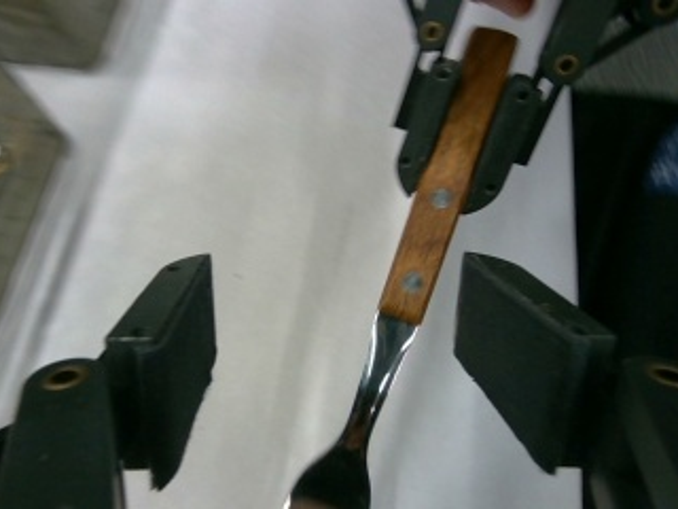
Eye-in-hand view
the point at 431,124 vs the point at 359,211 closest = point at 431,124
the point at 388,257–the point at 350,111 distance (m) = 0.079
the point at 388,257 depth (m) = 0.203
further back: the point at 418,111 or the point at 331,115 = point at 331,115
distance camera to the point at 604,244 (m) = 0.252
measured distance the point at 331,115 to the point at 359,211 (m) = 0.054
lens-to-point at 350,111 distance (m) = 0.229
